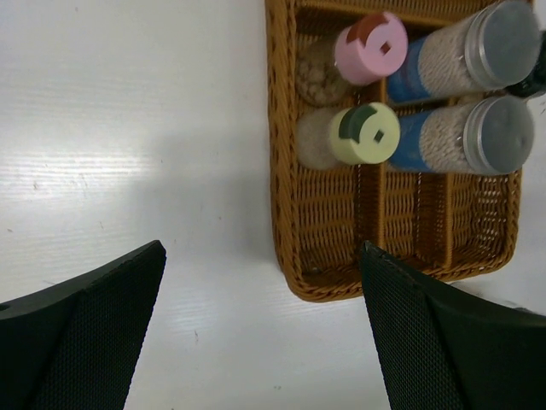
(1) If you want to line up with the divided wicker tray seen at (450,225), is it a left or a right move?
Solution: Right.
(2) Is the gripper going to be short of the divided wicker tray seen at (450,225) even after moving 17cm in the direction it points? Reply YES or NO.
Solution: NO.
(3) Is the condiment bottle seen at (351,59) left or right of the robot hand?
Solution: Right.
(4) How far ahead, along the approach direction, is the condiment bottle seen at (351,59) from the gripper fingers (centimetres)?
Solution: 17.0cm.
